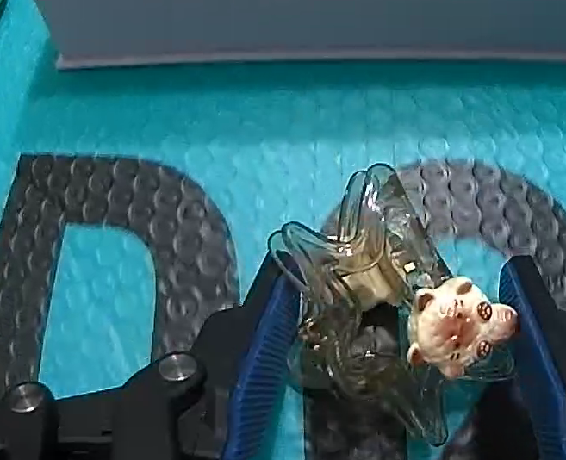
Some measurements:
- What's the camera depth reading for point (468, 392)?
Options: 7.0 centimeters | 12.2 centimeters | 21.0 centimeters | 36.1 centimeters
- 12.2 centimeters
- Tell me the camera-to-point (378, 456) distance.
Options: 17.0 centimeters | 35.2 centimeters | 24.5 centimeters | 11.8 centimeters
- 11.8 centimeters
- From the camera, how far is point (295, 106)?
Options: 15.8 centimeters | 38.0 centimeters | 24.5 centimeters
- 15.8 centimeters
